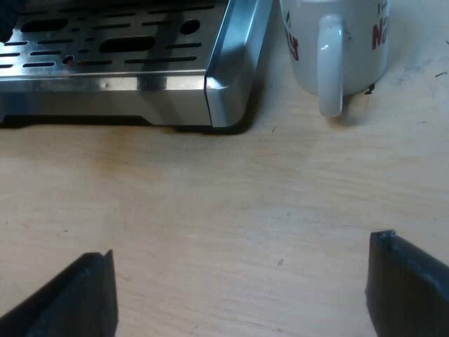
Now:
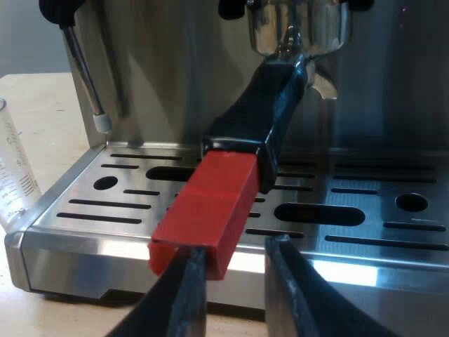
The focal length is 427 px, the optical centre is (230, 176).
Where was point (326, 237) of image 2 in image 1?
[126, 61]
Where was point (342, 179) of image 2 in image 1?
[153, 13]
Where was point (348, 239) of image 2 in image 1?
[140, 60]
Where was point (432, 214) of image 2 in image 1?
[198, 34]
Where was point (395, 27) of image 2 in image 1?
out of view
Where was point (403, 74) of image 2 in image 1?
out of view
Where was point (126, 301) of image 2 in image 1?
[26, 123]
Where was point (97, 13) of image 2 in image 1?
out of view
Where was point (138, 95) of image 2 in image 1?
out of view
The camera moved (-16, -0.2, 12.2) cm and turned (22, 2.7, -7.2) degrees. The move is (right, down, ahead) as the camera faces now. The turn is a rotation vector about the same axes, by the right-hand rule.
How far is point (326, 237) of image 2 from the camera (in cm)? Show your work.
Match in image 1: (126, 61)
Lens distortion: small
Without the rotation = (126, 61) rotated by (-22, -2.7, 7.2) degrees = (113, 214)
Disparity in x = 113 - 326 = -213 px
Pixels from centre = 113 - 230 = -117 px
Depth = (focal length * move right - pixels from centre * move ahead) / disparity = (427 * (-16) - (-117) * 12.2) / (-213) = (-6832 - (-1427.4)) / (-213) = -5404.6 / (-213) = 25.4 cm
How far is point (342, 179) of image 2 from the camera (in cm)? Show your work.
Match in image 1: (153, 13)
Lens distortion: small
Without the rotation = (153, 13) rotated by (-22, -2.7, 7.2) degrees = (148, 174)
Disparity in x = 148 - 342 = -194 px
Pixels from centre = 148 - 230 = -82 px
Depth = (focal length * move right - pixels from centre * move ahead) / disparity = (427 * (-16) - (-82) * 12.2) / (-194) = (-6832 - (-1000.4)) / (-194) = -5831.6 / (-194) = 30.1 cm
